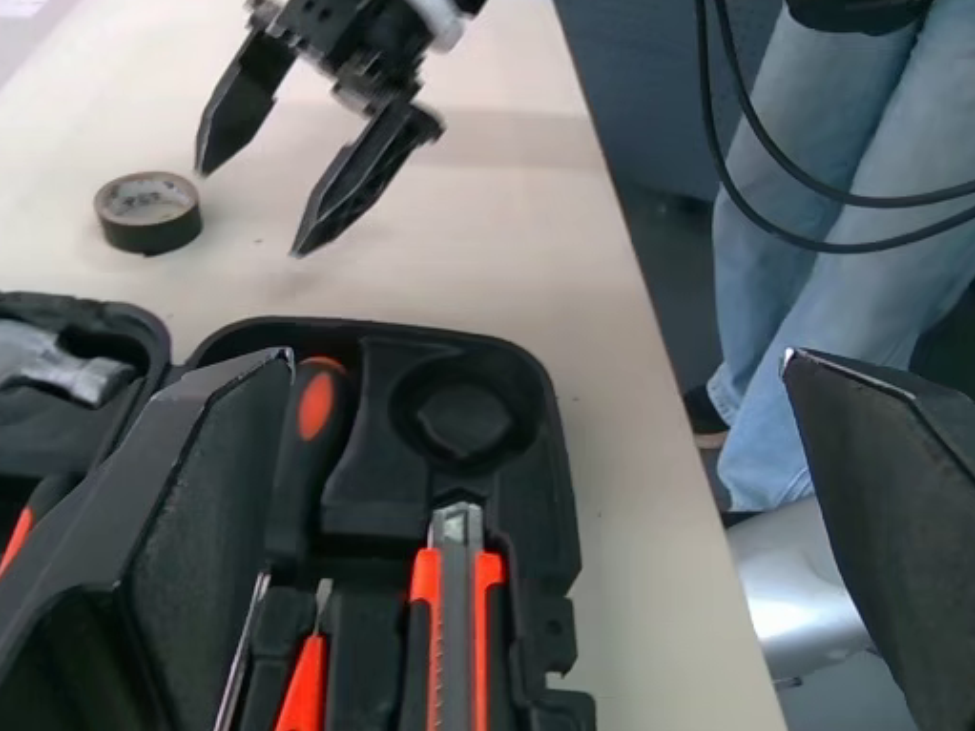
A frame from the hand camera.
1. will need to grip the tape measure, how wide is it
Around 4.6 centimeters across.
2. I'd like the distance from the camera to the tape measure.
Its depth is about 37.7 centimeters.
